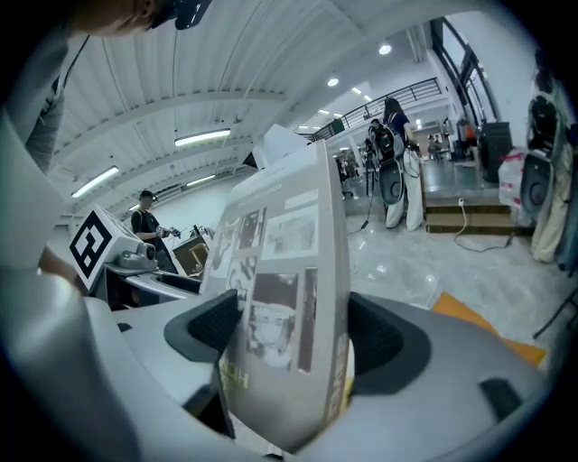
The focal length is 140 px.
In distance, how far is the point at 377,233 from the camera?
1.547 meters

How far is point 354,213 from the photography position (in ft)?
8.103

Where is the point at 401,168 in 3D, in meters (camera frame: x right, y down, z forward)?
(1.186, -0.630, 1.124)

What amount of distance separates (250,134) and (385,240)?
4295mm

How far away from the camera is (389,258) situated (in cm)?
107.4

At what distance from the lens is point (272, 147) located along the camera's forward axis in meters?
3.935

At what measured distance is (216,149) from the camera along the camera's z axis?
3.162 metres

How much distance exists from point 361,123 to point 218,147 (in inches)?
259.43

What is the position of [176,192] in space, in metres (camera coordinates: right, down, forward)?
(-4.213, -1.317, 4.147)

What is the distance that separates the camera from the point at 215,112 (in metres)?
1.983

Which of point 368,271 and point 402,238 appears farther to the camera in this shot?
point 402,238

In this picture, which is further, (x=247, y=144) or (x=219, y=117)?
(x=247, y=144)

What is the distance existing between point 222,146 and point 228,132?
36.15 inches

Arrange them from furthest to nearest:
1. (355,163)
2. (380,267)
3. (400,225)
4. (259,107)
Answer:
(355,163) → (259,107) → (400,225) → (380,267)

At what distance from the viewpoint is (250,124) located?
115.56 inches

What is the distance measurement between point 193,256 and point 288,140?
4.740 m

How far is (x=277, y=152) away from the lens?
4053 millimetres
